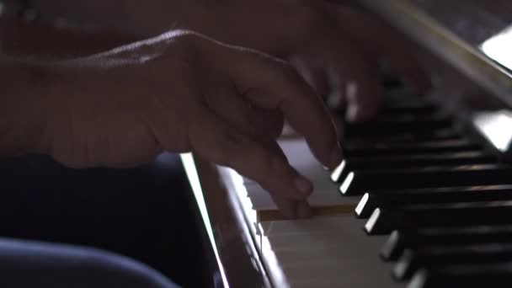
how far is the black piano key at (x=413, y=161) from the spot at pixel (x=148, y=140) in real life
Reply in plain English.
Roughly 154 millimetres.
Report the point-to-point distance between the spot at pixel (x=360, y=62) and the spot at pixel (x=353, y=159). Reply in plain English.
Looks like 125 millimetres.
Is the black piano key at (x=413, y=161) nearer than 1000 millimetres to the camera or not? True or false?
True
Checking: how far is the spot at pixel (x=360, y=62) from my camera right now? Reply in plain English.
I'd say 755 millimetres.
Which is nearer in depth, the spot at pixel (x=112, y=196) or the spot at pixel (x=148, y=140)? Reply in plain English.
The spot at pixel (x=148, y=140) is closest.
